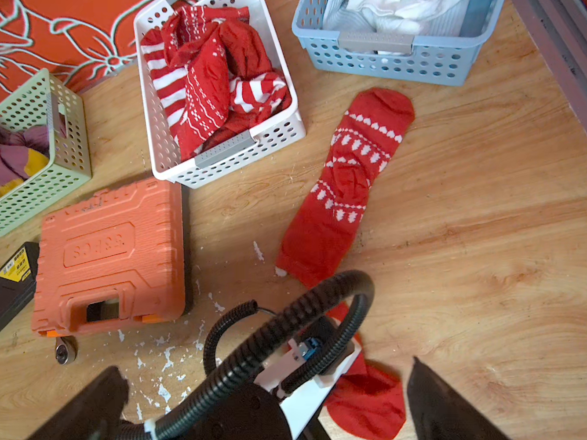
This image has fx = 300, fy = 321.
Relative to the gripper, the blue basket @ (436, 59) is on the right.
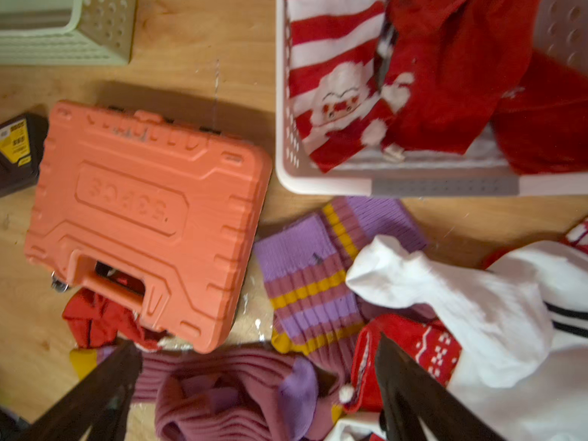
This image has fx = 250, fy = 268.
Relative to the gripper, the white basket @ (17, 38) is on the left.
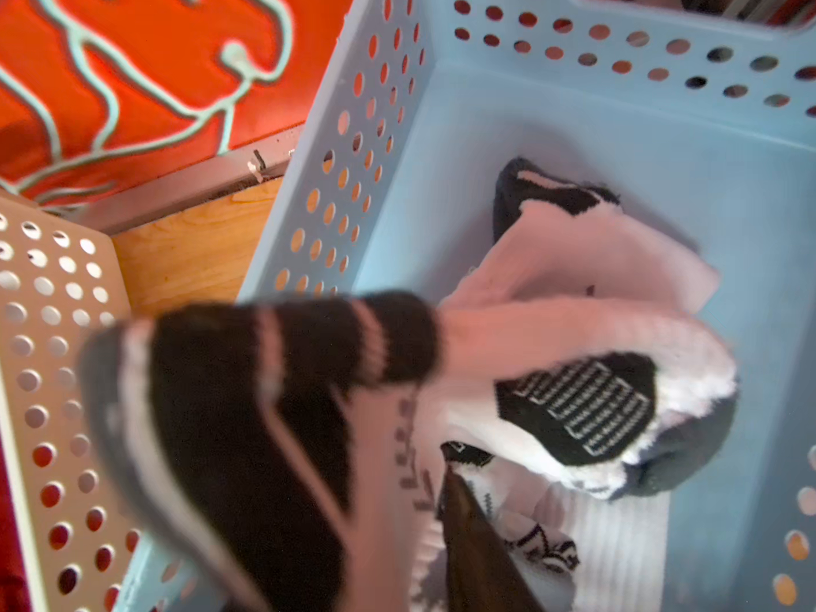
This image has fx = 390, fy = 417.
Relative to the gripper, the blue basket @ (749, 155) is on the right.
